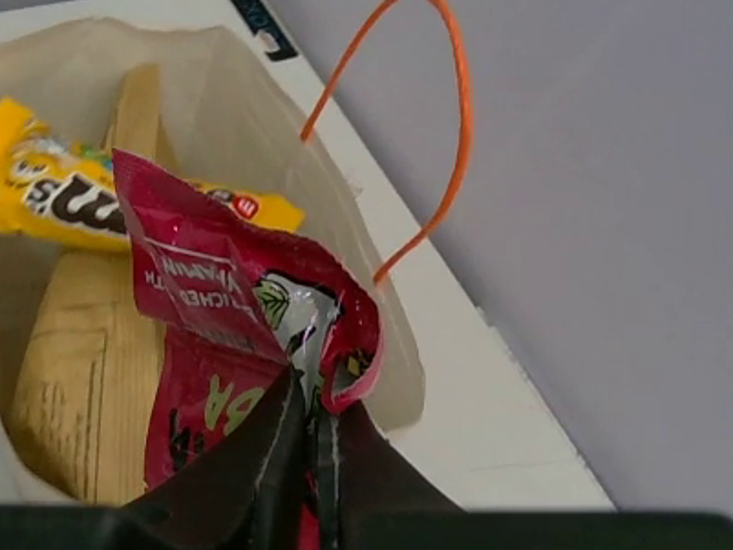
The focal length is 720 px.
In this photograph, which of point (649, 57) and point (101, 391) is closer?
point (101, 391)

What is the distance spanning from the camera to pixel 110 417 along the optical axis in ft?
0.86

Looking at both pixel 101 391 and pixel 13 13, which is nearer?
pixel 101 391

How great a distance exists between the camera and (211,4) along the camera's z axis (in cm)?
71.2

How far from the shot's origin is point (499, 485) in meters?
0.57

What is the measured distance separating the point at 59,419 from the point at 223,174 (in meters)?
0.16

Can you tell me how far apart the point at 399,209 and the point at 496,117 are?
0.455 ft

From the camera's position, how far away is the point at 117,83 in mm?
334

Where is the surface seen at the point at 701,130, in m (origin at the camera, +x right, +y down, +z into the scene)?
(0.208, -0.090, 0.453)

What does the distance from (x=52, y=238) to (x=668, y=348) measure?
0.43 m

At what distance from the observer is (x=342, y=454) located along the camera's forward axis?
0.316 ft

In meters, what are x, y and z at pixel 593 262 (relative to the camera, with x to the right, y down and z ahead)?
(0.172, -0.009, 0.550)

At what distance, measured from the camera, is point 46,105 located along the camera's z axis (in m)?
0.31

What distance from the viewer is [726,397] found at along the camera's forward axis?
498mm

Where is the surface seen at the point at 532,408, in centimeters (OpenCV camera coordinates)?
(14.5, 11.6, 62.3)

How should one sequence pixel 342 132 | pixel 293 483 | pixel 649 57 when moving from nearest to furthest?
pixel 293 483 → pixel 649 57 → pixel 342 132

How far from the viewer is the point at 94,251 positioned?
0.29m

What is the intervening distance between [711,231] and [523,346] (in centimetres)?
21.2

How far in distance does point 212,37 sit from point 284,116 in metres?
0.05

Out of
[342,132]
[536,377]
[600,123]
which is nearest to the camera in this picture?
[600,123]

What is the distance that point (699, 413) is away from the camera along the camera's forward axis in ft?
1.70

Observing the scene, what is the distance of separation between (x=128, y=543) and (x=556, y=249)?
56.6cm

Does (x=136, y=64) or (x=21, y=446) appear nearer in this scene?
(x=21, y=446)
